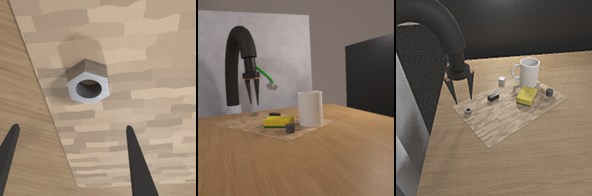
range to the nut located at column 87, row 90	0.153 m.
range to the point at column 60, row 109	0.175 m.
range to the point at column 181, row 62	0.145 m.
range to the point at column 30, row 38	0.130 m.
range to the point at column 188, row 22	0.126 m.
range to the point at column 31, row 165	0.243 m.
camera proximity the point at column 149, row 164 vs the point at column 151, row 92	The point at column 151, row 92.
